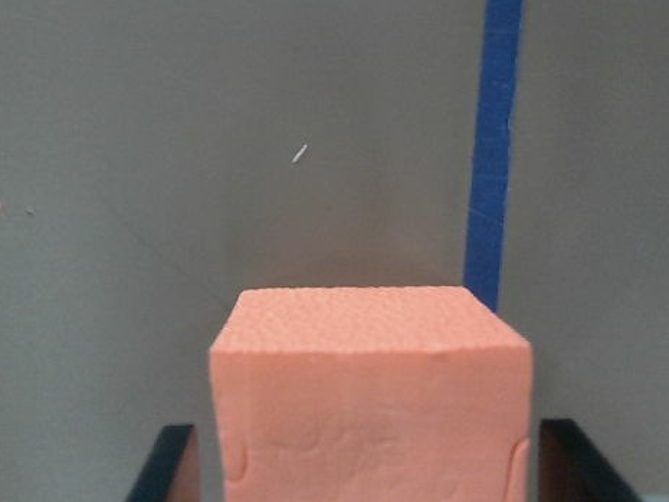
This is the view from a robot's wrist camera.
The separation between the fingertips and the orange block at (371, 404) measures 0.046 metres.
